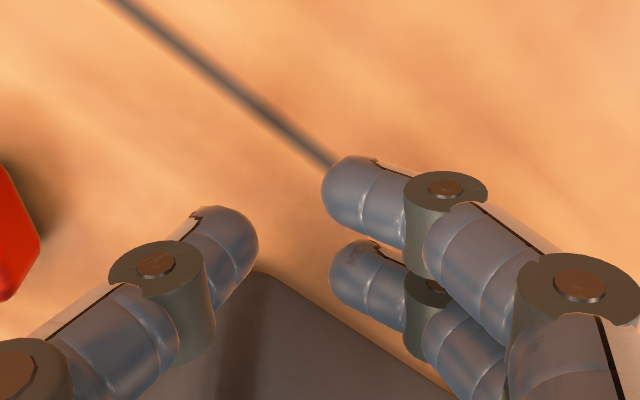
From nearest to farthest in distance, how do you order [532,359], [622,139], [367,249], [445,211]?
[532,359], [445,211], [367,249], [622,139]

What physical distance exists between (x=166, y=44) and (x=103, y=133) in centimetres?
2.6

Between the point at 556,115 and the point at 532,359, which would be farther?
the point at 556,115

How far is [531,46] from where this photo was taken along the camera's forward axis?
0.422ft

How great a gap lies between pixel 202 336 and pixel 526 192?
8.9cm

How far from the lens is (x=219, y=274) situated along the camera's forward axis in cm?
10.3

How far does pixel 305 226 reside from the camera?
15.1 cm

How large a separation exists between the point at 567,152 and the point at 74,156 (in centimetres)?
11.6

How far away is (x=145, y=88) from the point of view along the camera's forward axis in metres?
0.131

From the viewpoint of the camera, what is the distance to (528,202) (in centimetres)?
14.9

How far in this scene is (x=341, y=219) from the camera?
0.353ft

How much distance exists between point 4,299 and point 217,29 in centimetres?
7.5

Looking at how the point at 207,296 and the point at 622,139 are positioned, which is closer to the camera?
the point at 207,296

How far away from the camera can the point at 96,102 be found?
13.2cm

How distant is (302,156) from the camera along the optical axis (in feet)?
0.461

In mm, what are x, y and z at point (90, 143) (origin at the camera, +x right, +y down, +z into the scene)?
(-52, -13, 137)

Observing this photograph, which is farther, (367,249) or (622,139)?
(622,139)

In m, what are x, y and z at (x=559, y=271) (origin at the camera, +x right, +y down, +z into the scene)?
(0.031, 0.009, 0.077)

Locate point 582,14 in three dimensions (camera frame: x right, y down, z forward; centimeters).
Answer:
(5.5, -3.9, 12.5)

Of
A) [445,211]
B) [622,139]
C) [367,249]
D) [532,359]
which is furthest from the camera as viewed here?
[622,139]

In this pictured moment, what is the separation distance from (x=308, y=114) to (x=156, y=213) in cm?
4.6

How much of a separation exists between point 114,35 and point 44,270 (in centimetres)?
6.7

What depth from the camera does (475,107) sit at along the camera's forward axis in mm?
136
